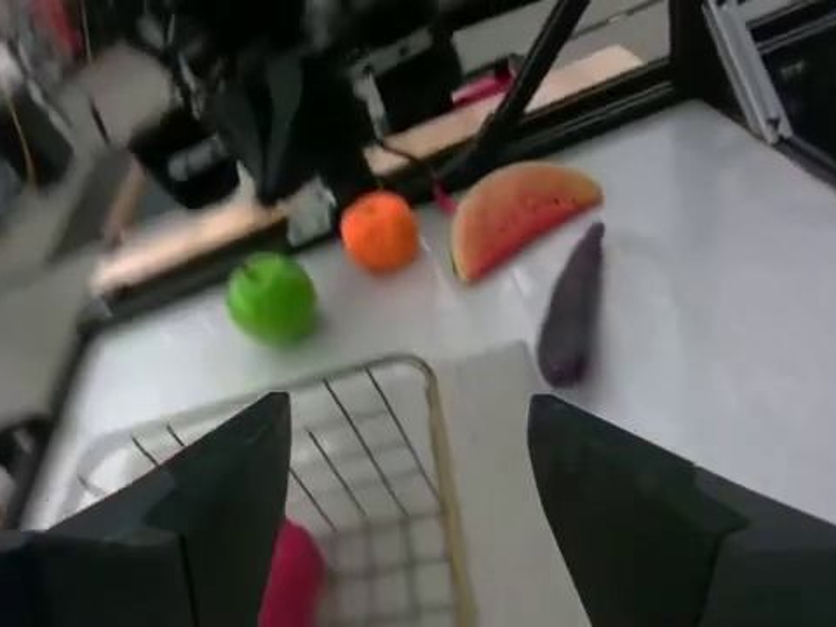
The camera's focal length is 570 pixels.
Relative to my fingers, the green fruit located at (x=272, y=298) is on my left.
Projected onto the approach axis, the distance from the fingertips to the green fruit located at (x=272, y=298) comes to 14.3 inches.
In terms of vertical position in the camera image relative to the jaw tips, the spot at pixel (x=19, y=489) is further down.
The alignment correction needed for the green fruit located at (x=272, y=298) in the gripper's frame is 3.4 inches to the left and 3.7 inches down.
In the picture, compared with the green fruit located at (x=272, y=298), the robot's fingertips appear lower.
